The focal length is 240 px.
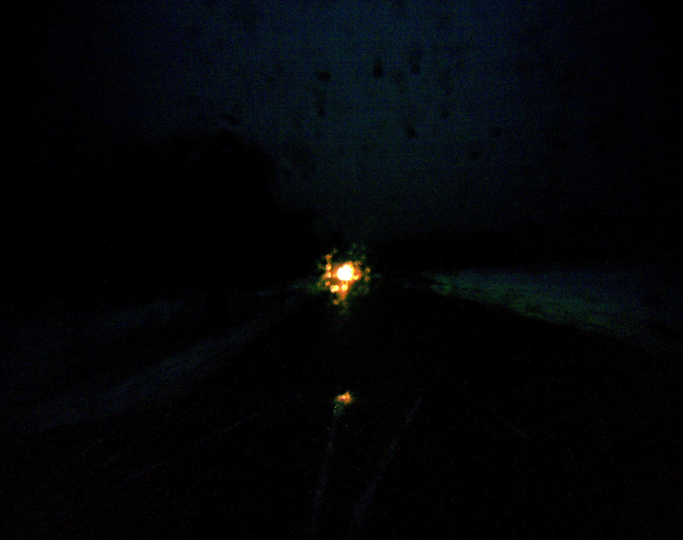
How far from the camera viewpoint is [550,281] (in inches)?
643

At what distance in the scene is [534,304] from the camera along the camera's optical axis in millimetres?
11002

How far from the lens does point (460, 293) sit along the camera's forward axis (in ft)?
58.1

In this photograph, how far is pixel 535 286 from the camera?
15503mm

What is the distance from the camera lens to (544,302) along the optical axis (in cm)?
1145

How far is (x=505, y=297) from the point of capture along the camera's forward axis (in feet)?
44.0

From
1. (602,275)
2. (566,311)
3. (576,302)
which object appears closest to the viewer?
(566,311)

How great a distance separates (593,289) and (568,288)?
1.00m

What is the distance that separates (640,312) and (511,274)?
65.5 feet

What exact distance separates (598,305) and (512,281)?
9.30 meters

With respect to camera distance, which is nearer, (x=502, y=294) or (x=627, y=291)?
(x=627, y=291)

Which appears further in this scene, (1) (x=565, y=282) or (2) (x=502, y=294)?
(1) (x=565, y=282)

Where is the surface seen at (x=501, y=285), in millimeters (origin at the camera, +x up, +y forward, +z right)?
(-923, 17335, 11471)

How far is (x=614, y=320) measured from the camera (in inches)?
302

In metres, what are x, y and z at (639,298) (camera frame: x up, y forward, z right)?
(-1.03, 9.52, 11.76)

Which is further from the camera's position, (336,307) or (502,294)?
(502,294)

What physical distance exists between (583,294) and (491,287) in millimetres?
5959

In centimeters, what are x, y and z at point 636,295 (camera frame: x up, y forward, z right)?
(-95, 1012, 1239)

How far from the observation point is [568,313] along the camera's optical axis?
364 inches

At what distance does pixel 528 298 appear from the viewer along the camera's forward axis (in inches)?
470

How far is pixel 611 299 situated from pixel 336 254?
6845 cm

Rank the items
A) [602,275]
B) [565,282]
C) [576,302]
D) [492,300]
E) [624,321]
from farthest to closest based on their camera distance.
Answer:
[602,275], [565,282], [492,300], [576,302], [624,321]

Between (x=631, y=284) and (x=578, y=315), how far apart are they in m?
8.60
